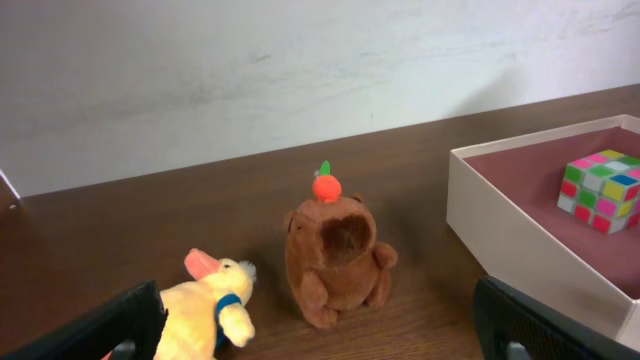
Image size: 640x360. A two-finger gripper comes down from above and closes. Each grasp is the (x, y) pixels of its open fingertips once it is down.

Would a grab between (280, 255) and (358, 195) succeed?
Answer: Yes

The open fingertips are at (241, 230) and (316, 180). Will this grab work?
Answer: No

